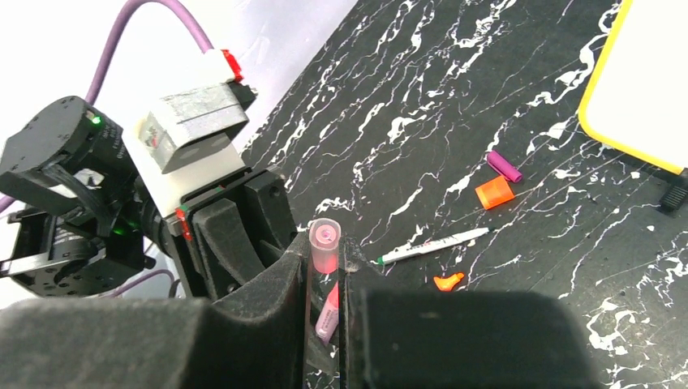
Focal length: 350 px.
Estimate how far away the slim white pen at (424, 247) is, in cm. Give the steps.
True size ≈ 12.8 cm
Opposite edges: (377, 261), (489, 230)
Size in pixels = √((489 - 377)² + (261 - 230)²) = 116 px
Depth = focal length · true size / size in pixels = 350 · 12.8 / 116 = 38.6 cm
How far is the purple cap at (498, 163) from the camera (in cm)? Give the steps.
True size ≈ 4.4 cm
Opposite edges: (487, 153), (519, 181)
Size in pixels = √((519 - 487)² + (181 - 153)²) = 43 px
Depth = focal length · true size / size in pixels = 350 · 4.4 / 43 = 35.8 cm
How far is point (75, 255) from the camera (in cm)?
24.3
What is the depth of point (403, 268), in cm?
40.3
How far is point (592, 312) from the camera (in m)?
0.293
